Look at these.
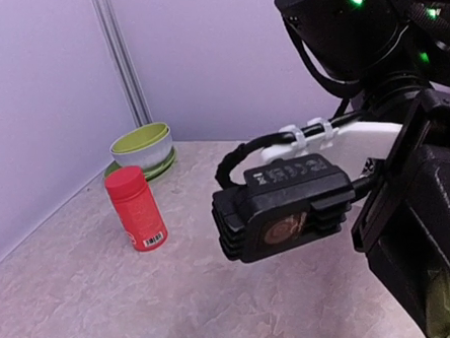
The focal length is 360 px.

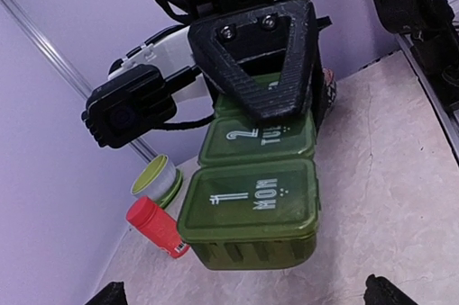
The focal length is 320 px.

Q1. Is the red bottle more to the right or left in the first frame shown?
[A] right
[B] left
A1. [B]

